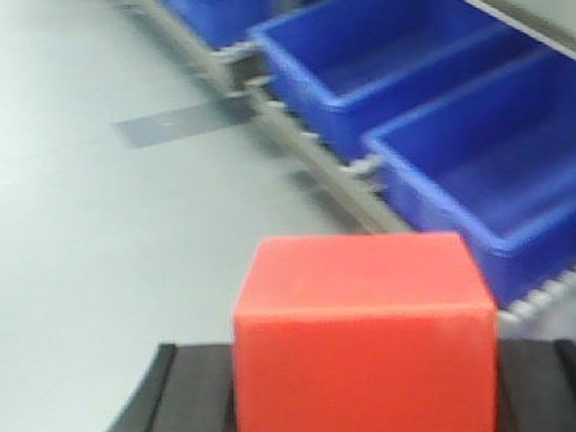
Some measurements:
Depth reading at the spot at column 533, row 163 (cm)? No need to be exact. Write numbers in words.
One hundred thirty-nine centimetres.

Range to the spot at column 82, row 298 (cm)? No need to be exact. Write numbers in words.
One hundred fifty-two centimetres.

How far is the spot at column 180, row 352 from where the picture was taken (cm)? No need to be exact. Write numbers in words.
Eleven centimetres.

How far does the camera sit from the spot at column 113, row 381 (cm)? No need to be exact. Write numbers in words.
One hundred thirty-six centimetres.

